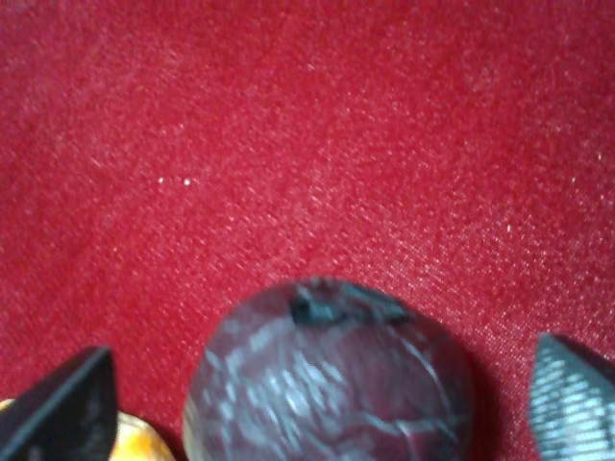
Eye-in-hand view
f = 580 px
foreground pick, the spot at (385, 370) vs the spot at (151, 155) = the spot at (385, 370)
the spot at (64, 403) observed depth = 3.6 inches
the spot at (36, 186) depth value = 7.2 inches
the spot at (524, 379) z distance from camera = 5.6 inches
the spot at (449, 239) camera depth = 5.8 inches
